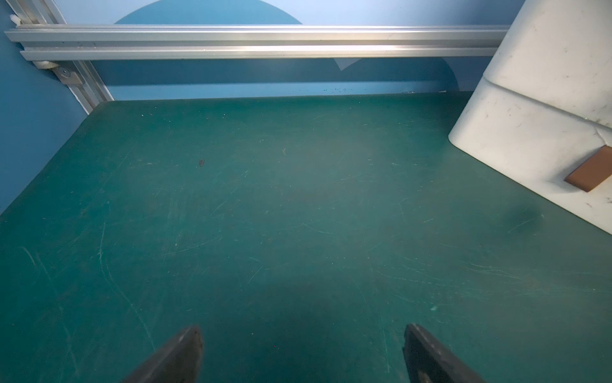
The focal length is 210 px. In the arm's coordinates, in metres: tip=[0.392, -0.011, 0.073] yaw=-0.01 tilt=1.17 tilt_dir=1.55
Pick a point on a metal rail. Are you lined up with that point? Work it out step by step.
Metal rail: pixel (60, 41)
Going straight down, the gripper lands at: (301, 351)
Gap right in the image ≈ -0.299 m
Gap up in the image ≈ 0.295 m
Image right, in the arm's axes = (cos(yaw), sin(yaw)) = (cos(-0.01), sin(-0.01)) = (1.000, -0.010)
Image up, in the arm's axes = (-sin(yaw), cos(yaw)) = (0.010, 1.000)
Move = gap right * image right + gap up * image up = -0.299 * (1.000, -0.010) + 0.295 * (0.010, 1.000) = (-0.296, 0.298) m
Goal = tip + move = (0.392, -0.011) + (-0.296, 0.298) = (0.096, 0.287) m
Length of the move = sqrt((-0.296)^2 + 0.298^2) = 0.420 m
Lined up (within 0.02 m)? 0.420 >= 0.02, so no
